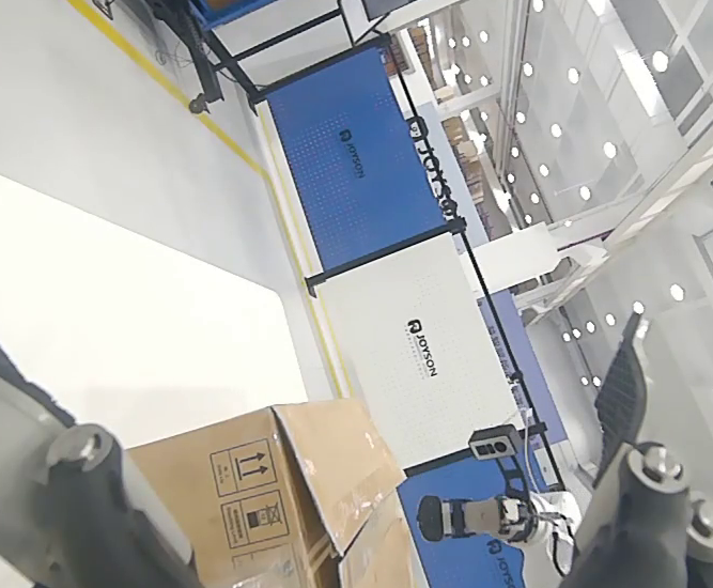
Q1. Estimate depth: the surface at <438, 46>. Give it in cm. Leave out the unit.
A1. 647.8

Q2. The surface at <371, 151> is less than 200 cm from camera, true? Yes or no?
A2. No

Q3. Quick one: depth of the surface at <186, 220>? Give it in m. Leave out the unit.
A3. 2.191

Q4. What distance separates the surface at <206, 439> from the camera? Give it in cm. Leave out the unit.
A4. 38.1

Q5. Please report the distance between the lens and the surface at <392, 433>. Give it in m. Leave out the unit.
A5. 3.231

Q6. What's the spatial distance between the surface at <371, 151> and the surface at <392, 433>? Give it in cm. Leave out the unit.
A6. 187.5

